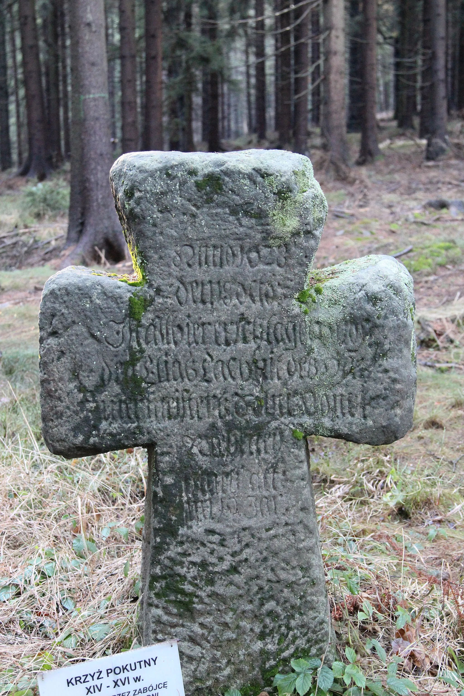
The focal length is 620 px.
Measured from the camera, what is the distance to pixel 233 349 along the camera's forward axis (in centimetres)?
231

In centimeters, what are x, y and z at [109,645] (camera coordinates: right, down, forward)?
(-53, 130, 270)

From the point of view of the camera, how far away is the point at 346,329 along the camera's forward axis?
2.33 metres

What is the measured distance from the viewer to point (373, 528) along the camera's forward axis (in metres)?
3.50

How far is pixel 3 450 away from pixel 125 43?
34.6ft

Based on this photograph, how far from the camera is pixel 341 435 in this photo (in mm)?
2404

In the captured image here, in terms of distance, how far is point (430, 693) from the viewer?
2387 millimetres

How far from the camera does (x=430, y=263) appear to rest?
25.1ft

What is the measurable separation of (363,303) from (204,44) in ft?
56.0

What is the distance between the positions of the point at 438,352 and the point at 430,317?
532 millimetres

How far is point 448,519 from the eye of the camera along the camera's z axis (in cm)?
364

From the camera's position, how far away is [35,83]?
715 inches

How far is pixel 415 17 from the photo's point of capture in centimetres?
2111

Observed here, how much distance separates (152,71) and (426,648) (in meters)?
13.5

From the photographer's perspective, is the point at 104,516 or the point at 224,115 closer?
the point at 104,516

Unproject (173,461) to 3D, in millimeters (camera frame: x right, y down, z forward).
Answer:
(-224, 435, 2359)

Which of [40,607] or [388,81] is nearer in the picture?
[40,607]

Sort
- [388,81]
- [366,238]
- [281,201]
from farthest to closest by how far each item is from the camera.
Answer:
[388,81]
[366,238]
[281,201]

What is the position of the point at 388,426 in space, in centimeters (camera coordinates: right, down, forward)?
(60, 30, 237)

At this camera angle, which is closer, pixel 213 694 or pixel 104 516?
pixel 213 694

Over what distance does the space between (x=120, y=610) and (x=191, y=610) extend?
647 mm

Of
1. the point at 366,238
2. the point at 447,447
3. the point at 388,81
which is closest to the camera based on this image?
the point at 447,447

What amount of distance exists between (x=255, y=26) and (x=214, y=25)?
15.0ft
